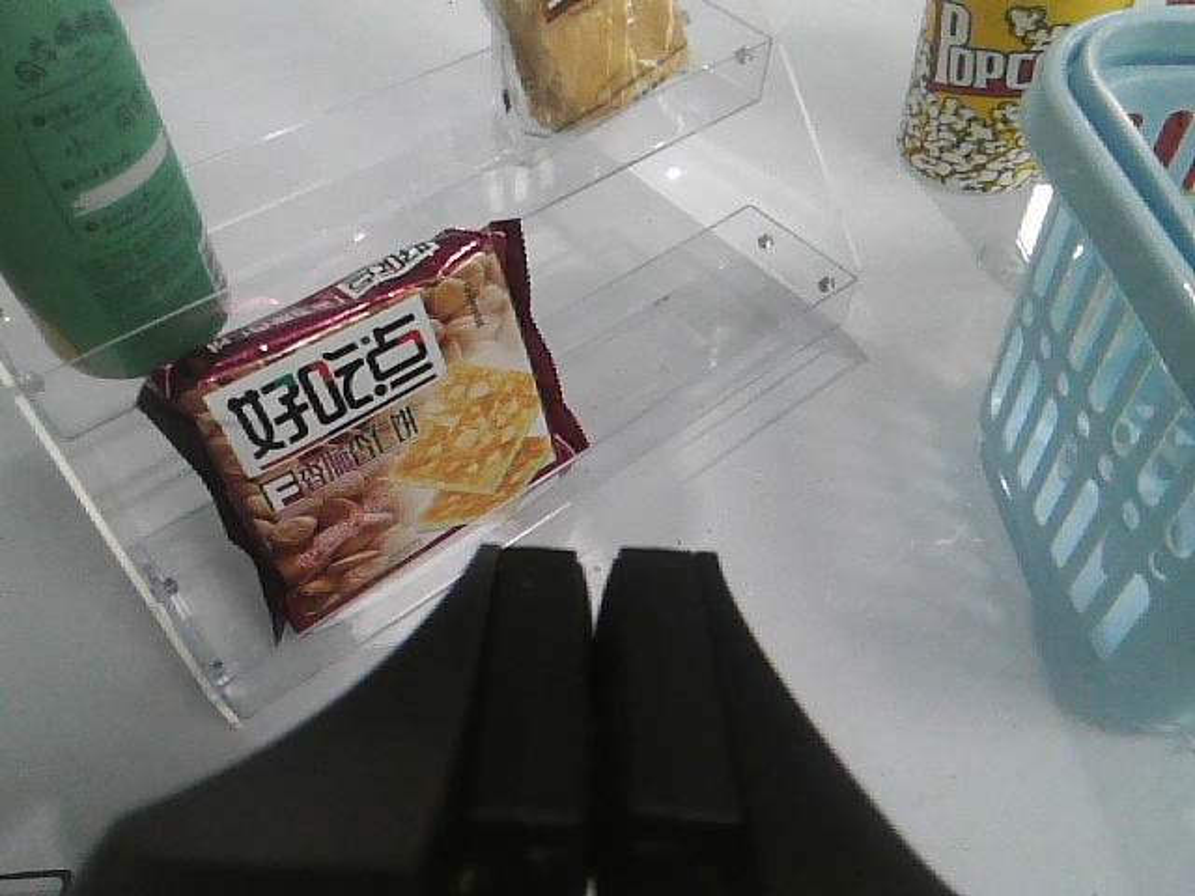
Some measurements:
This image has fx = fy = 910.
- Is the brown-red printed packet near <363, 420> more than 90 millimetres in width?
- Yes
